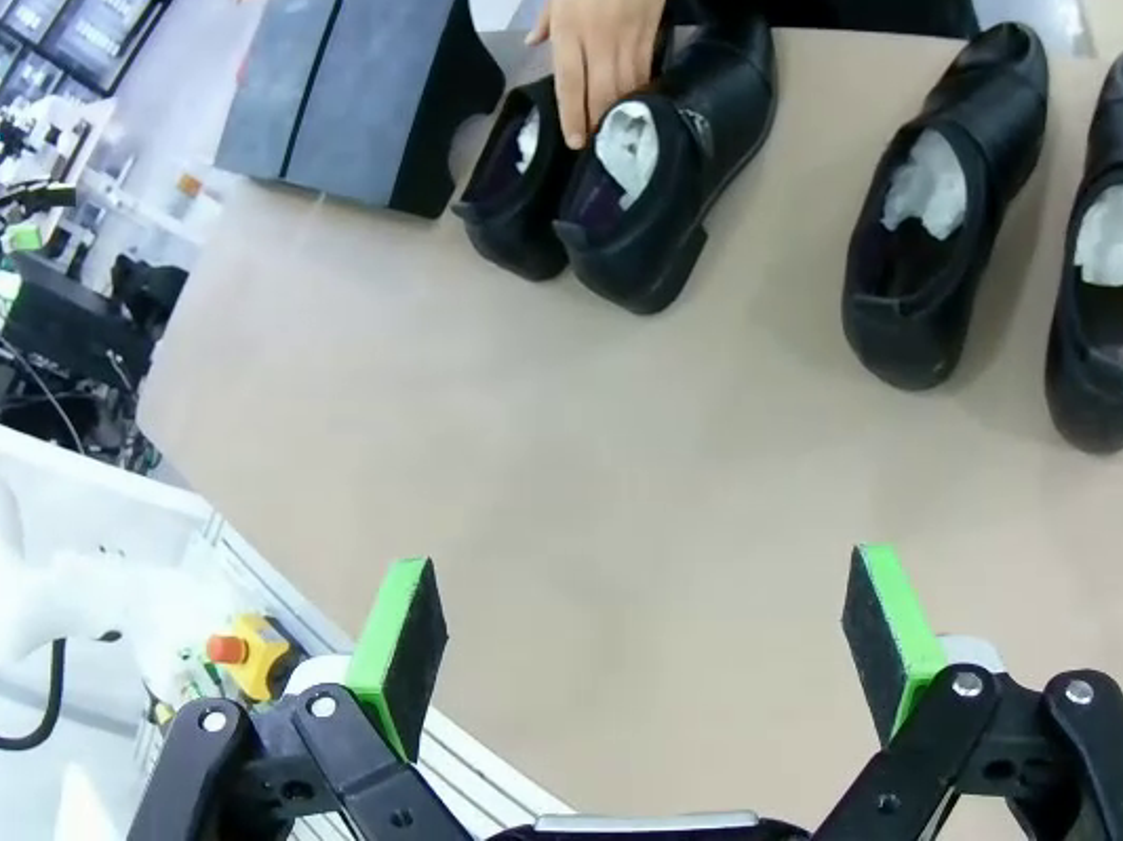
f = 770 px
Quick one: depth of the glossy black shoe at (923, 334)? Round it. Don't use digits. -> thirty-seven centimetres
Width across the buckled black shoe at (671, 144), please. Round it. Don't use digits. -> ten centimetres
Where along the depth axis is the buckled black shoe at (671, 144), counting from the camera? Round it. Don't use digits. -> forty-nine centimetres
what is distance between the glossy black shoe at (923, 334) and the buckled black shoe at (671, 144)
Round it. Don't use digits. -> twenty-one centimetres
